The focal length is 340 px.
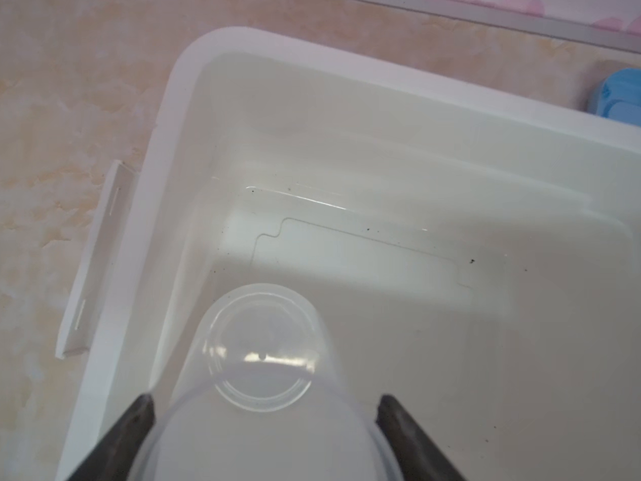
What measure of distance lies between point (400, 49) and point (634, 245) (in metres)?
0.25

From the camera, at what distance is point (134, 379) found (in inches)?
5.94

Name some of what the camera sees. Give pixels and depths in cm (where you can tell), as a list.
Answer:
- clear beaker (263, 332)
- white bin (315, 59): 16.1 cm

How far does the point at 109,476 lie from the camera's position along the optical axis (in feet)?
0.21

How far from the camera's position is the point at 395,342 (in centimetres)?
33.3

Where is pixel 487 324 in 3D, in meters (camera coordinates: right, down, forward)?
(0.151, 0.071, 0.353)

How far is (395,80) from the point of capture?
6.60 inches

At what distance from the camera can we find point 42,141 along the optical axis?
0.28 m

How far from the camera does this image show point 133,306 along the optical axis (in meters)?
0.14

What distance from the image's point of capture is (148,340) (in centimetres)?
15.8

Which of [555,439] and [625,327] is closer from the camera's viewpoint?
[625,327]

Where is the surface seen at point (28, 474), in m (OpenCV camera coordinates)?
(-0.246, 0.186, 0.260)

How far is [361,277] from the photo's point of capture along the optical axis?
33.1 centimetres

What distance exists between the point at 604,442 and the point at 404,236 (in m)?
0.19

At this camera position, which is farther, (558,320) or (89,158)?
(558,320)

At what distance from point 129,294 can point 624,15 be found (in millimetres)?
562

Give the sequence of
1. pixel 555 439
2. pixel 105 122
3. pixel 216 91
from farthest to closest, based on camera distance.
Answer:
pixel 555 439
pixel 105 122
pixel 216 91

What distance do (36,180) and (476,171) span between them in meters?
0.36
